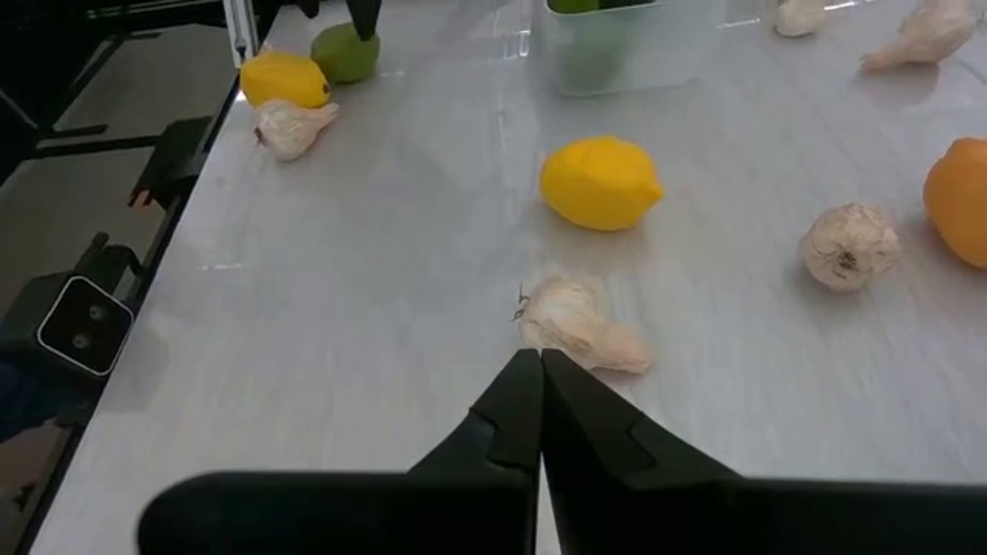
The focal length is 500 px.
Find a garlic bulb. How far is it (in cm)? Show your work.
Position in the image: (289, 124)
Endpoints: (294, 157), (297, 106)
Size in pixels = √((297 - 294)² + (157 - 106)²) = 51 px
Actual size ≈ 3.5 cm
Distance = focal length · actual size / size in pixels = 500 · 3.5 / 51 = 34.3 cm
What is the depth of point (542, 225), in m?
0.30
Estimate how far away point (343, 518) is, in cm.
3.6
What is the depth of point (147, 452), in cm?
23.8
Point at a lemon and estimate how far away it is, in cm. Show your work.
Position in the image: (602, 185)
Endpoints: (546, 202), (655, 166)
Size in pixels = √((655 - 546)² + (202 - 166)²) = 115 px
Actual size ≈ 6.2 cm
Distance = focal length · actual size / size in pixels = 500 · 6.2 / 115 = 27.0 cm
